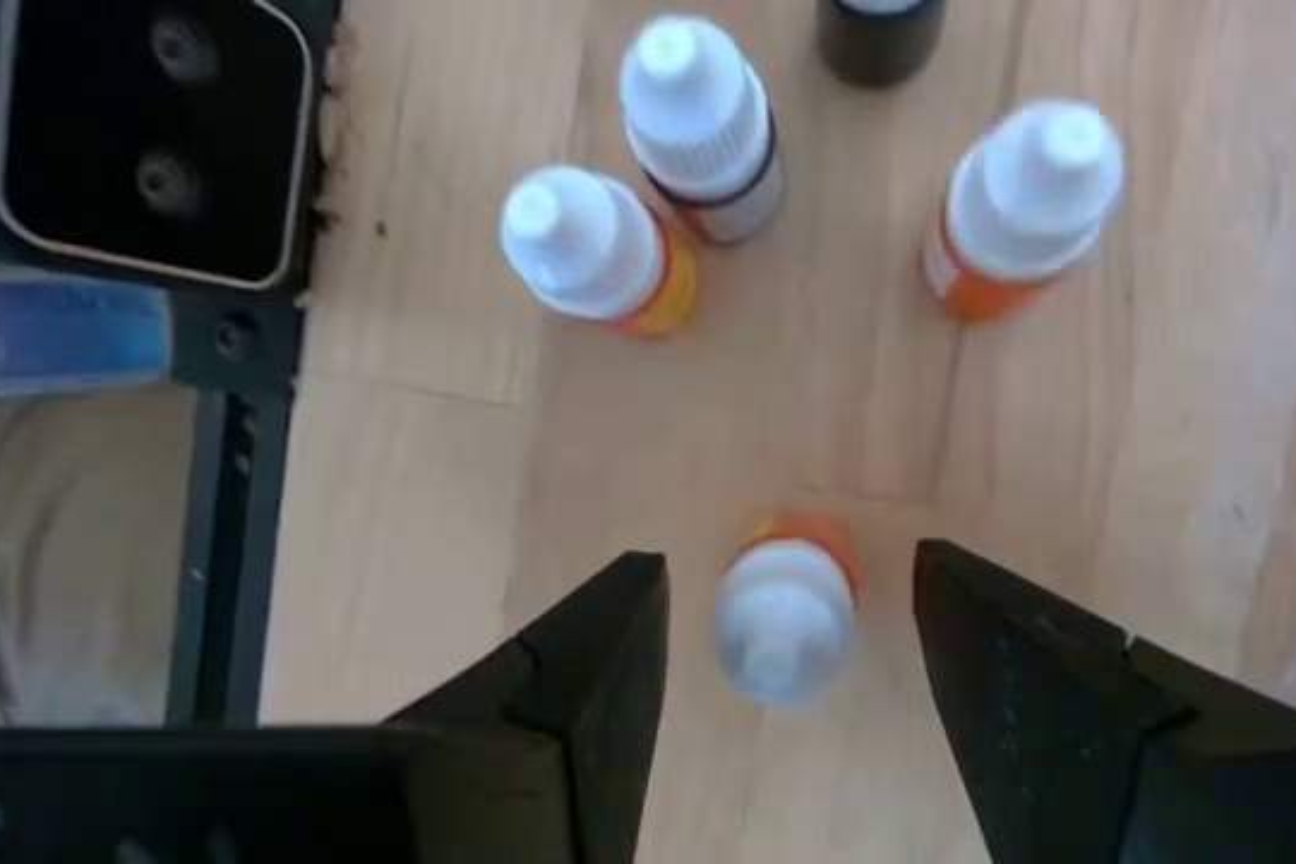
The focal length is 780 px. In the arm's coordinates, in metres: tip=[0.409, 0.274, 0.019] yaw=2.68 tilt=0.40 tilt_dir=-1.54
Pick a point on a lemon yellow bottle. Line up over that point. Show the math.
Lemon yellow bottle: pixel (781, 615)
Going straight down, the gripper lands at: (794, 567)
Error right in the image ≈ 0.000 m
Error up in the image ≈ -0.002 m
Image right, in the arm's axes = (cos(yaw), sin(yaw)) = (cos(2.68), sin(2.68)) = (-0.895, 0.445)
Image up, in the arm's axes = (-sin(yaw), cos(yaw)) = (-0.445, -0.895)
Move = error right × image right + error up × image up = 0.000 × (-0.895, 0.445) + (-0.002) × (-0.445, -0.895) = (0.001, 0.002) m
Target = tip + move = (0.409, 0.274) + (0.001, 0.002) = (0.410, 0.276) m
Length of the move = √(0.001² + 0.002²) = 0.002 m
Lined up before moving (within 0.02 m)? 0.002 < 0.02, so yes
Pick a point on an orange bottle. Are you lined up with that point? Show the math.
Orange bottle: pixel (1028, 193)
Going straight down, the gripper lands at: (794, 567)
Error right in the image ≈ 0.026 m
Error up in the image ≈ 0.043 m
Image right, in the arm's axes = (cos(yaw), sin(yaw)) = (cos(2.68), sin(2.68)) = (-0.895, 0.445)
Image up, in the arm's axes = (-sin(yaw), cos(yaw)) = (-0.445, -0.895)
Move = error right × image right + error up × image up = 0.026 × (-0.895, 0.445) + 0.043 × (-0.445, -0.895) = (-0.042, -0.027) m
Target = tip + move = (0.409, 0.274) + (-0.042, -0.027) = (0.367, 0.247) m
Length of the move = √((-0.042)² + (-0.027)²) = 0.050 m
Lined up (within 0.02 m)? 0.050 ≥ 0.02, so no
